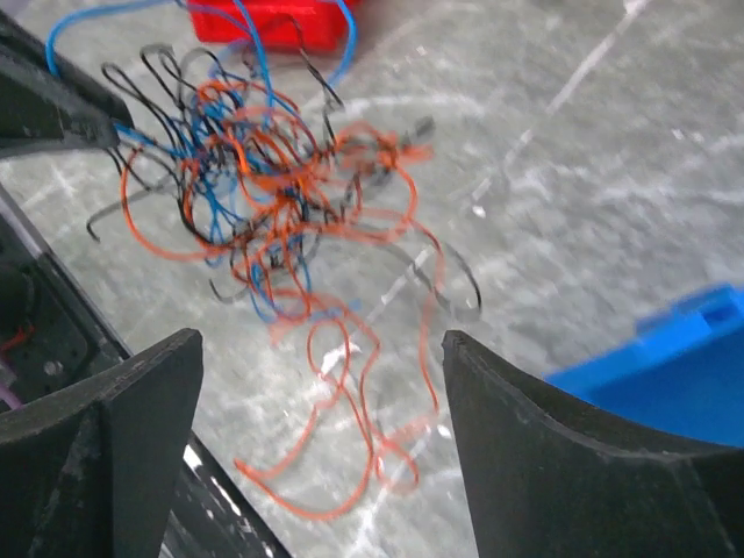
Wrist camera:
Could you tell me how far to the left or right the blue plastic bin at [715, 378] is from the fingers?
209 mm right
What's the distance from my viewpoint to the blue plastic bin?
270 mm
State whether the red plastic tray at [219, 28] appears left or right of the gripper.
left
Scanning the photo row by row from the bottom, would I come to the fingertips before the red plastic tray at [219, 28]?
yes
